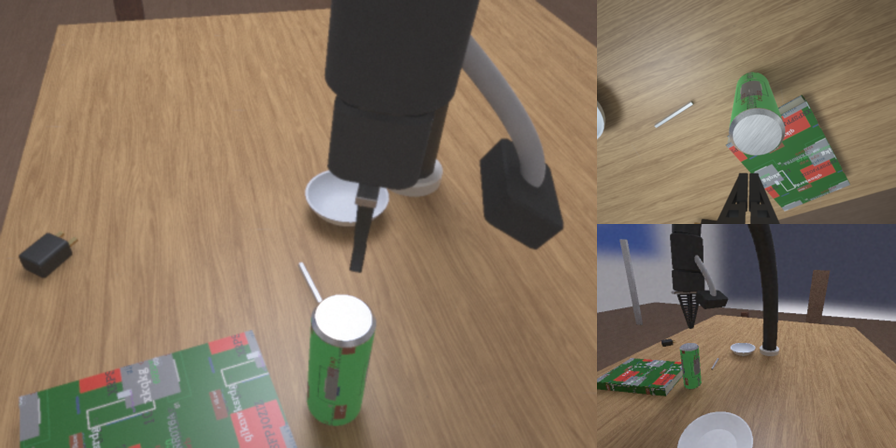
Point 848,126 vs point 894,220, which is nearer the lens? point 848,126
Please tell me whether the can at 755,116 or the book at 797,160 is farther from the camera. book
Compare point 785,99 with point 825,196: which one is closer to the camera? point 785,99
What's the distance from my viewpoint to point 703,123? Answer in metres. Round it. 0.31
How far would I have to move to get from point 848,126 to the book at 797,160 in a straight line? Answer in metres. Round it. 0.11
